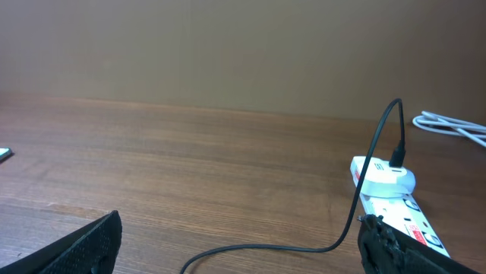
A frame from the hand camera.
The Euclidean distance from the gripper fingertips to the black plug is 30.4 cm.
